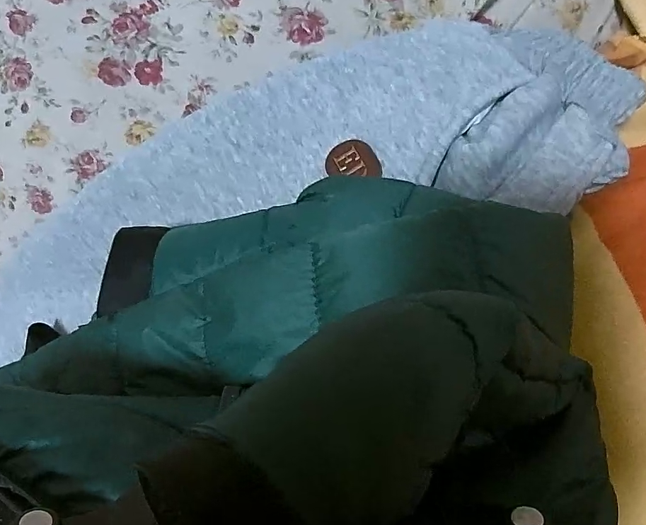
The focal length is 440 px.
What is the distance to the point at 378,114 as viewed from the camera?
231 millimetres

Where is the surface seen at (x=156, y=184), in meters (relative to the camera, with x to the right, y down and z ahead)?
(-0.109, -0.053, 0.271)

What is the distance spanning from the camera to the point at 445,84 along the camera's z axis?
0.713 feet

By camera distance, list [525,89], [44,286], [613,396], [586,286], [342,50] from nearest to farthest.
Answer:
[613,396]
[586,286]
[525,89]
[342,50]
[44,286]

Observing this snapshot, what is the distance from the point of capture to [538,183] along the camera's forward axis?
18.4 centimetres

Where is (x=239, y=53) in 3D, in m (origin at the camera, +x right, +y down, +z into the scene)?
(-0.053, -0.143, 0.269)

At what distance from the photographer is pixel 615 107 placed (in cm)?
17.9

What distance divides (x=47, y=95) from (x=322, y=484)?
35.5cm

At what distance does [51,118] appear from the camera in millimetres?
290

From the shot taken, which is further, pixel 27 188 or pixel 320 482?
pixel 27 188

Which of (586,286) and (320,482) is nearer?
(320,482)

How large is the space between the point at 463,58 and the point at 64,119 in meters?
0.292

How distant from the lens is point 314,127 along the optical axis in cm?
24.7

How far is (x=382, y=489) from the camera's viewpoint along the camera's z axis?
0.220 ft

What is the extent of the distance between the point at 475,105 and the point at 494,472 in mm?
179

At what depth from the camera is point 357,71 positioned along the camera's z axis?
0.245 m

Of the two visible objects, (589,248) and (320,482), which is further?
(589,248)

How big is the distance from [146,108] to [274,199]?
0.425 feet

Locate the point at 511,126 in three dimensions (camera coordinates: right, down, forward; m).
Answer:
(0.093, -0.067, 0.192)

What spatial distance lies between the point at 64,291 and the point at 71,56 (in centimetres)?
18.8

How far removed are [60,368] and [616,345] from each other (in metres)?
0.237

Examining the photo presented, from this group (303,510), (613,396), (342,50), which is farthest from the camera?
(342,50)

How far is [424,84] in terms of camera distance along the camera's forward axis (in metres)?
0.223
